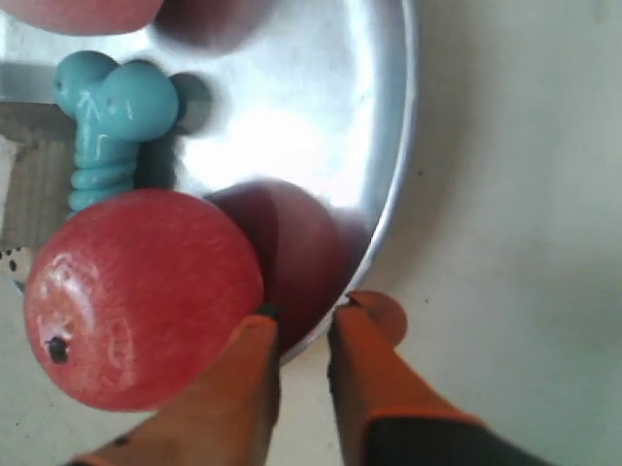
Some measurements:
For the fingertips to be even with the apple-like ball @ (136,291), the arm must advance 1.1 inches.
Relative to the end effector, the apple-like ball @ (136,291) falls on the left.
